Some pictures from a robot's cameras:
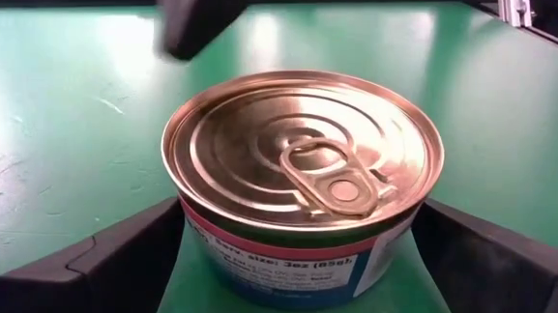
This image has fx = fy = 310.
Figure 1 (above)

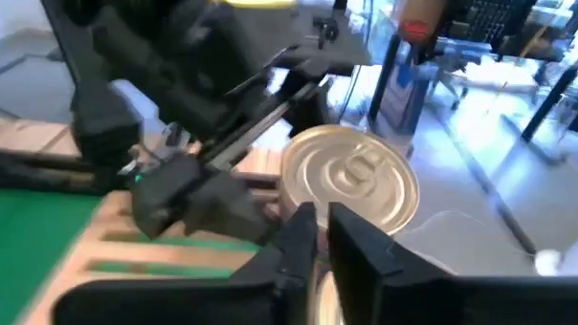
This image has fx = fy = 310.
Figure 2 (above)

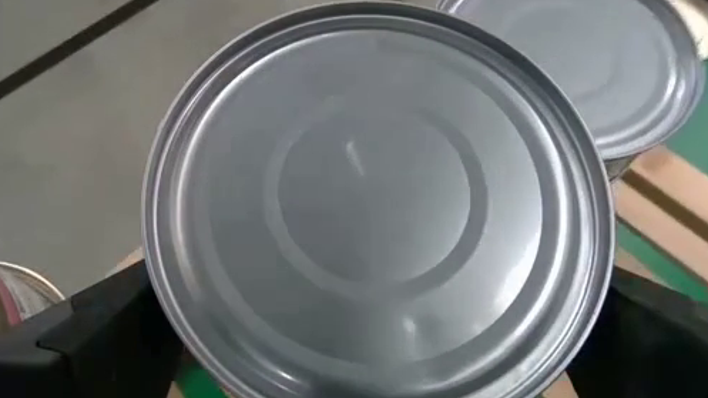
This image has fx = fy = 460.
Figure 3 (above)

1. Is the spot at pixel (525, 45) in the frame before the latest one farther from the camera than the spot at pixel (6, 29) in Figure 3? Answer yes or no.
yes
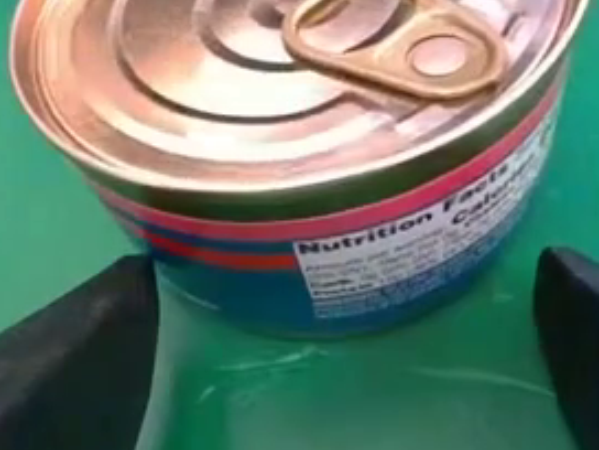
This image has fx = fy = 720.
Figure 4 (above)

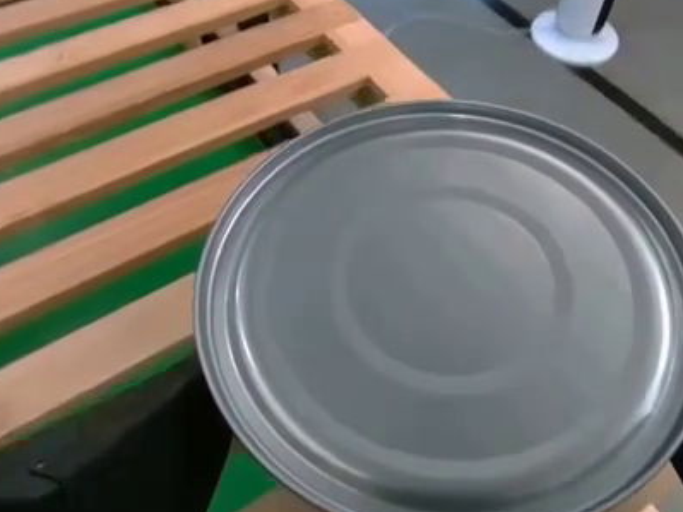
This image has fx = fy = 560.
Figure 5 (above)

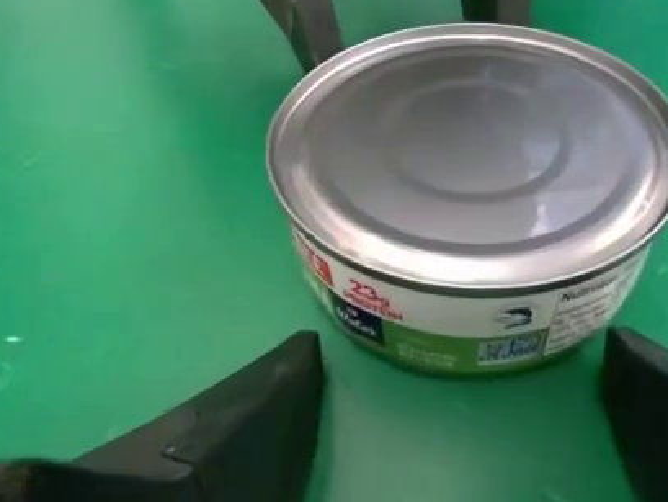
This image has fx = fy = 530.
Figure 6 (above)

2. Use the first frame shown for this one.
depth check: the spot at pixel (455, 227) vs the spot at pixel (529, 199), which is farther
the spot at pixel (529, 199)
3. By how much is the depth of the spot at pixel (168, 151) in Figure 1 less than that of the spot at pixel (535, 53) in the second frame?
1914 millimeters
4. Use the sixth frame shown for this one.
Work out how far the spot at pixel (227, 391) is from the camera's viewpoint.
79 millimeters
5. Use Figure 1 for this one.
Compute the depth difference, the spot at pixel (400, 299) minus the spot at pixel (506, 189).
-39 millimeters
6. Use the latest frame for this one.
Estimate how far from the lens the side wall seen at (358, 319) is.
96 millimeters
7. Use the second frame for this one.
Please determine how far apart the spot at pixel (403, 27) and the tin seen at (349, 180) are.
1919 millimeters
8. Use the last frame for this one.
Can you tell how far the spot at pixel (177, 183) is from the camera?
152 millimeters
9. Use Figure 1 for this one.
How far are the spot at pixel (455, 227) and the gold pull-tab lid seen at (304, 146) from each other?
46 millimeters
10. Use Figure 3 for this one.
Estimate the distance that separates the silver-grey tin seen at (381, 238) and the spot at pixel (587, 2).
133 millimeters
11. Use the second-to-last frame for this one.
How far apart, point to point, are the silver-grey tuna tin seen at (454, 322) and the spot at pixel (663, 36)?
2234 millimeters
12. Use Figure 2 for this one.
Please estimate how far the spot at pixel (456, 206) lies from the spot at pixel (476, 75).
1632 millimeters
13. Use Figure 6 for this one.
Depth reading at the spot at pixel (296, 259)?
129 millimeters
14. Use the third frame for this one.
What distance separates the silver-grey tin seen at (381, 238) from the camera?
82 millimeters
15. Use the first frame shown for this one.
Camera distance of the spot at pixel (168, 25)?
134 millimeters
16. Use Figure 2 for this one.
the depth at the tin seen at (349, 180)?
166 millimeters
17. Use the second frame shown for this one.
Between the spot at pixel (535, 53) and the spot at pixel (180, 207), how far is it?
2609 millimeters
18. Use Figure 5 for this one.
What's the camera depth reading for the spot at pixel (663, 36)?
1860 millimeters
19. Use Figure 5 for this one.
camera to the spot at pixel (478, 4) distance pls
1981 millimeters
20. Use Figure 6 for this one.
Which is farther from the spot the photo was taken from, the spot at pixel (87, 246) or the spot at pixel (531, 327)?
the spot at pixel (87, 246)
